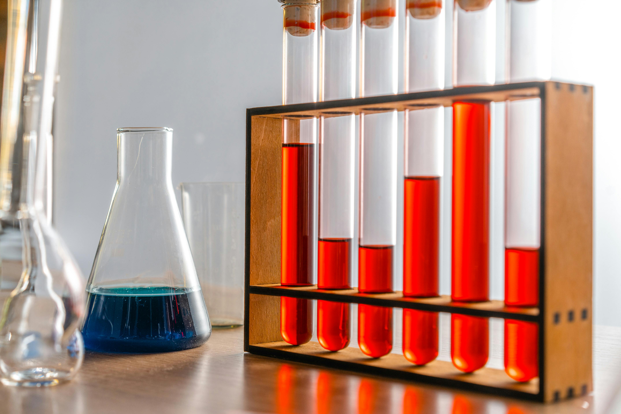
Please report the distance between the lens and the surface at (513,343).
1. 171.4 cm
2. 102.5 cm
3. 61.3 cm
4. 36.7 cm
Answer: 4. 36.7 cm
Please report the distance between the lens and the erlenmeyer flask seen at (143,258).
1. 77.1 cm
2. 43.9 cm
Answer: 2. 43.9 cm
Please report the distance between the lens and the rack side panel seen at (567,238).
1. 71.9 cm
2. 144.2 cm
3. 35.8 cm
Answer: 3. 35.8 cm
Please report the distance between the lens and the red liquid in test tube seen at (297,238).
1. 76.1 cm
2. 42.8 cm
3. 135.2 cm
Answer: 2. 42.8 cm
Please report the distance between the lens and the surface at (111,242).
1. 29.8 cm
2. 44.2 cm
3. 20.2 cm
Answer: 2. 44.2 cm
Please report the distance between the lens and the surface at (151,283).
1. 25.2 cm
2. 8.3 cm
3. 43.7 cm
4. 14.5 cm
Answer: 3. 43.7 cm
